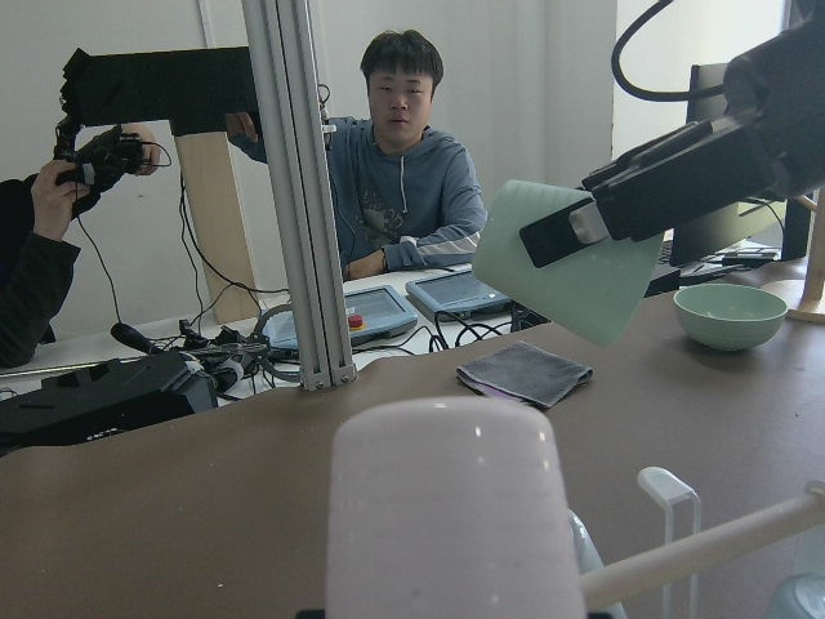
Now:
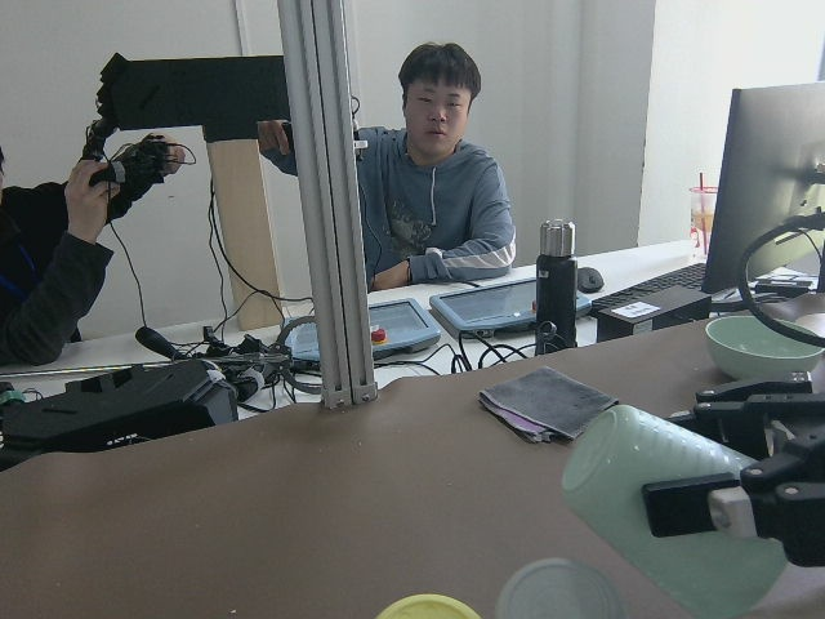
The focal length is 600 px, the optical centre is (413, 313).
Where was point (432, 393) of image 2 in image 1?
[410, 372]
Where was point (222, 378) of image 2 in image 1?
[200, 369]
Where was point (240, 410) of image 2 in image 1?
[220, 400]
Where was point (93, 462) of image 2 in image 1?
[73, 454]
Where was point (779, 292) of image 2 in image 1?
[745, 263]
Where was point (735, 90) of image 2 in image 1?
[694, 67]
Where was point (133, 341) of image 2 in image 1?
[109, 338]
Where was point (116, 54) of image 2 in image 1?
[78, 50]
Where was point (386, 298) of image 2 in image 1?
[362, 286]
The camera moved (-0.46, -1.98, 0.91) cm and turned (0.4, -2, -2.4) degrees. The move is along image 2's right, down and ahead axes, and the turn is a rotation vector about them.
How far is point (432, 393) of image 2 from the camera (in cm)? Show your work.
Same point in image 1: (410, 372)
Lens distortion: small
Corrected for the turn = (410, 372) rotated by (-0.4, 2, 2.4) degrees = (428, 377)
Parallax in y = 377 - 393 = -16 px
Pixels from centre = 377 - 313 = 64 px
Depth = (focal length * move down - pixels from centre * move ahead) / parallax = (600 * (-1.98) - 64 * 0.91) / (-16) = (-1188 - 58.24) / (-16) = -1246.24 / (-16) = 77.9 cm
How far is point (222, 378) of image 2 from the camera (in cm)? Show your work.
Same point in image 1: (200, 369)
Lens distortion: small
Corrected for the turn = (200, 369) rotated by (-0.4, 2, 2.4) degrees = (221, 364)
Parallax in y = 364 - 378 = -14 px
Pixels from centre = 364 - 313 = 51 px
Depth = (focal length * move down - pixels from centre * move ahead) / parallax = (600 * (-1.98) - 51 * 0.91) / (-14) = (-1188 - 46.41) / (-14) = -1234.41 / (-14) = 88.2 cm
